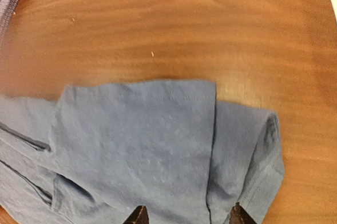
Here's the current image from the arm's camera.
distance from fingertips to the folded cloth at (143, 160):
0.096 m.
